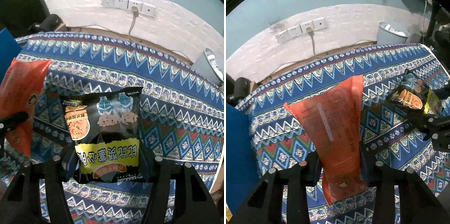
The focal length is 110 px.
Let me know whether the long orange snack packet at <334, 117> is farther from the camera than 40 mm. yes
Let me know whether the pale waste bin at <391, 34> is farther from the camera than 300 mm. yes
Let me know whether the surface at <397, 82> is farther from the camera than 400 mm. no
Let me know whether the surface at <366, 90> is farther from the camera than 300 mm. no
Let me know whether the surface at <277, 35> is farther from the camera than 1000 mm. no
Let me know whether the surface at <291, 34> is farther from the camera than 390 mm. yes
what is distance of the surface at <373, 134> to the camera about 181 mm
